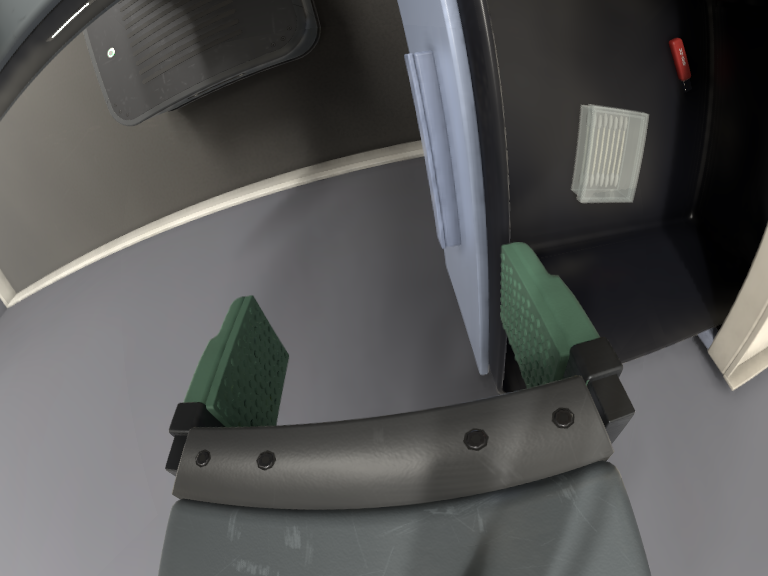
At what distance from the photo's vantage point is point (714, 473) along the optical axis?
0.135 m

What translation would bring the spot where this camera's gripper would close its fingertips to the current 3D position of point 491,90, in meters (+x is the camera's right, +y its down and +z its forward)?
(0.037, -0.075, -0.034)

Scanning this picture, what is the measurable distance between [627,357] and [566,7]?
285 millimetres

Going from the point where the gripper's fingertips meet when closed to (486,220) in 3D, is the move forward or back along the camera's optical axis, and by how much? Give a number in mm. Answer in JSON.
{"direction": "forward", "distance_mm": 23}

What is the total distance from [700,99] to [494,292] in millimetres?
360

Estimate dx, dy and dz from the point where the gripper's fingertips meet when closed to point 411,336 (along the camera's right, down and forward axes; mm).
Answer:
(28, 40, 196)

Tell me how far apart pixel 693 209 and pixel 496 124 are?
15.98 inches

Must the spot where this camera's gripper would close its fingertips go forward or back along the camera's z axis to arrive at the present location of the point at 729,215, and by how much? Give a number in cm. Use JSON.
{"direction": "forward", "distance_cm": 9.9}

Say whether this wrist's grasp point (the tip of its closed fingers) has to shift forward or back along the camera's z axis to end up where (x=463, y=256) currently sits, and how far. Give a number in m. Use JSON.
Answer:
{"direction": "forward", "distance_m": 0.081}

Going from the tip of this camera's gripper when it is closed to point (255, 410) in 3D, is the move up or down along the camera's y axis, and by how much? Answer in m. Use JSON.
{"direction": "down", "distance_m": 0.035}

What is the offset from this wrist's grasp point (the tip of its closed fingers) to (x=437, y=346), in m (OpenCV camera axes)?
(0.051, 0.047, 0.179)

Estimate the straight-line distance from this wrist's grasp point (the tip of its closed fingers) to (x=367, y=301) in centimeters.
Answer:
25.2

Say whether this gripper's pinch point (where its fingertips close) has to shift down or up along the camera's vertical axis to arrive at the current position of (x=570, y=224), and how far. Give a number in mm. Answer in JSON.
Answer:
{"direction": "up", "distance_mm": 74}

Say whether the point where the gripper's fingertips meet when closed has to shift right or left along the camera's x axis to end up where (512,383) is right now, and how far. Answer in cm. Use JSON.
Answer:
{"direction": "right", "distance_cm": 9.1}

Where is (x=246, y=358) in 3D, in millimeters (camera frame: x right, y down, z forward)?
(-49, 25, 110)

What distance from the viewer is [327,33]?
625mm

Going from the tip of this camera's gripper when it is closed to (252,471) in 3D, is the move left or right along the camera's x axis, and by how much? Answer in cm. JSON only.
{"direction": "left", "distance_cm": 2.7}

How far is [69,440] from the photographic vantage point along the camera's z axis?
28.6 centimetres

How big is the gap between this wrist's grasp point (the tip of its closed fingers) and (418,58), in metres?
0.123

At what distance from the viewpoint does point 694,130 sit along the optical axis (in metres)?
0.230
